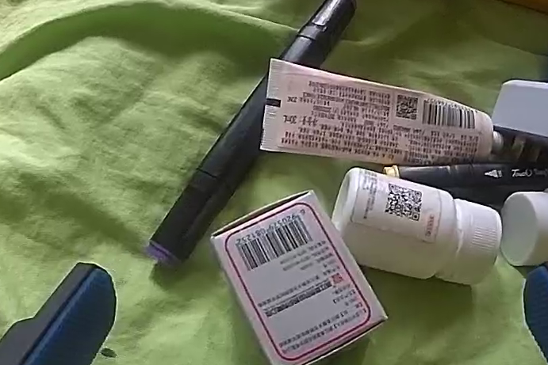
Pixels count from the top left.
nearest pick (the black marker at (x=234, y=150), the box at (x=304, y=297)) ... the box
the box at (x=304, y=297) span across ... 3.4 cm
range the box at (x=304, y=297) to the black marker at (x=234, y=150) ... 7.1 cm
